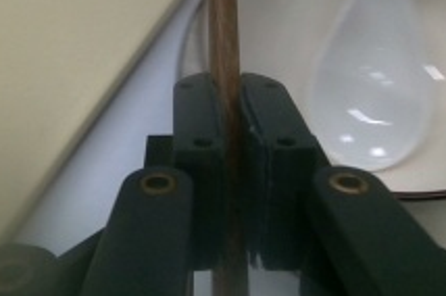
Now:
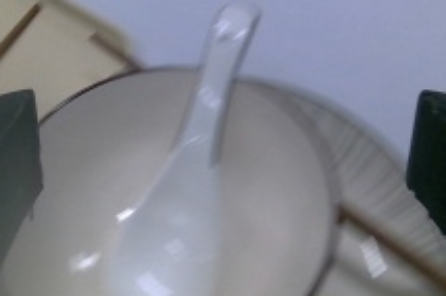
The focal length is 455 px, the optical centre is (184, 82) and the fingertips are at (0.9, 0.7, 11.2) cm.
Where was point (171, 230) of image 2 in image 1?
[372, 61]
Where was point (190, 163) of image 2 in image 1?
out of view
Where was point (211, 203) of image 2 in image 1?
[411, 25]
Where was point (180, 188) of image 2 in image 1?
[373, 17]
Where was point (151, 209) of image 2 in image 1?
[344, 43]
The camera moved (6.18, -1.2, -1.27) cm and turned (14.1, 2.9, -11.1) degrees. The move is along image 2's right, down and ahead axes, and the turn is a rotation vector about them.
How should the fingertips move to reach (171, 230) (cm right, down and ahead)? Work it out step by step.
Match in image 1: (372, 61)
Lens distortion: small
Without the rotation = (372, 61) rotated by (-14.1, -2.9, 11.1) degrees = (340, 208)
Parallax in x = 340 - 171 = 169 px
Pixels from centre = 340 - 184 = 156 px
Depth = (focal length * move right - pixels from centre * move ahead) / parallax = (455 * 6.18 - 156 * (-1.27)) / 169 = (2811.9 - (-198.12)) / 169 = 3010.02 / 169 = 17.8 cm
Right of the camera = (x - centre x) * depth / focal length = (171 - 184) * 17.8 / 455 = -0.5 cm
Down from the camera = (y - centre y) * depth / focal length = (230 - 82) * 17.8 / 455 = 5.8 cm
From the fingertips = (right, down, depth) - fingertips = (-0.5, 5.8, 17.8) - (0.9, 0.7, 11.2) = (-1.4, 5.1, 6.6) cm
Between the fingers? no
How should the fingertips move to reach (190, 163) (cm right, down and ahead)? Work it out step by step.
Match in image 1: out of view, so can't triangulate
Depth ≈ 18.0 cm
Right of the camera = (x - centre x) * depth / focal length = (190 - 184) * 18.0 / 455 = 0.2 cm
Down from the camera = (y - centre y) * depth / focal length = (163 - 82) * 18.0 / 455 = 3.2 cm
From the fingertips = (right, down, depth) - fingertips = (0.2, 3.2, 18.0) - (0.9, 0.7, 11.2) = (-0.7, 2.5, 6.8) cm
Between the fingers? no
